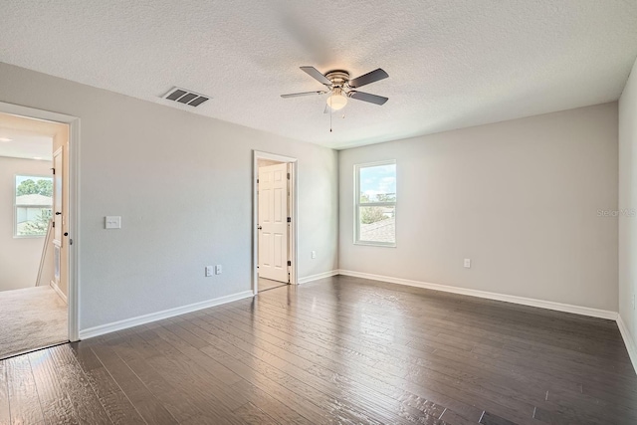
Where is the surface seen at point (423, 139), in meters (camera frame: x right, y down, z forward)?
(1.69, -1.17, 5.14)

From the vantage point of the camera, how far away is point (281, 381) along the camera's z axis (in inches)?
90.9

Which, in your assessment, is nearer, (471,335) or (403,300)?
(471,335)

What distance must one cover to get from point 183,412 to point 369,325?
2.02 metres

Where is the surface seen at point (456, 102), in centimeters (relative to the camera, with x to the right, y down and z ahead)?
(156, -125, 362)

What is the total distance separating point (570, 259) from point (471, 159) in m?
1.76

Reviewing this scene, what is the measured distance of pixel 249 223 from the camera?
4.69 meters

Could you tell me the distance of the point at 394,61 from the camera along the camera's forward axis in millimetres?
2650

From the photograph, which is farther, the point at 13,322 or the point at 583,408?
the point at 13,322

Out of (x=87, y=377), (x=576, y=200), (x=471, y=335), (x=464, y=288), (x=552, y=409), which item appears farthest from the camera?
(x=464, y=288)

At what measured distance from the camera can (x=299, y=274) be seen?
5480 mm

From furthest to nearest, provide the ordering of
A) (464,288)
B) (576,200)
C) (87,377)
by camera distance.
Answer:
(464,288)
(576,200)
(87,377)

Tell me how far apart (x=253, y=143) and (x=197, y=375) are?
323cm

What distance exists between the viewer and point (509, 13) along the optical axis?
2021 millimetres

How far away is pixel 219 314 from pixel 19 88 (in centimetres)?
289

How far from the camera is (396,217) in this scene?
5.47m

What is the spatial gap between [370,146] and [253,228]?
2595mm

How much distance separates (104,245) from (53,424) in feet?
5.93

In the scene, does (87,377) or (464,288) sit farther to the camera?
(464,288)

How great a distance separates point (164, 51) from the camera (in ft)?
8.18

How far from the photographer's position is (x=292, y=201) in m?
5.42

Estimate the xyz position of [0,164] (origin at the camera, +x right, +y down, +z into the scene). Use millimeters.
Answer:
(-6240, -937, 6289)

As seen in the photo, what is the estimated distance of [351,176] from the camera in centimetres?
608
